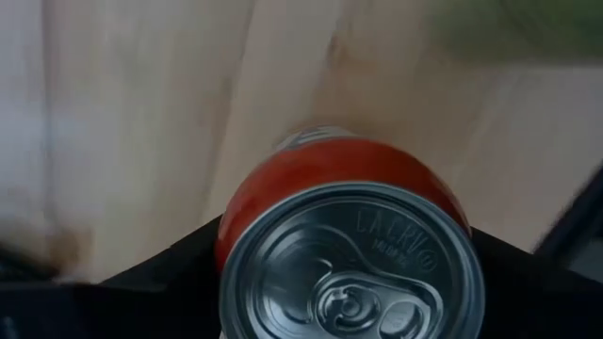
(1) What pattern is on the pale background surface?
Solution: Blurry wood grain
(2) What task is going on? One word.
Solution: Grasping
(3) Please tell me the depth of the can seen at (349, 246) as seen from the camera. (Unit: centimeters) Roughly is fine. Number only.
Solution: 6
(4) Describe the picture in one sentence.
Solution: A red-and-silver drink can is seen from above between dark gripper fingers, with a blurry pale surface behind it.
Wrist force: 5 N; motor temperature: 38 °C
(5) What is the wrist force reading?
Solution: 5 N
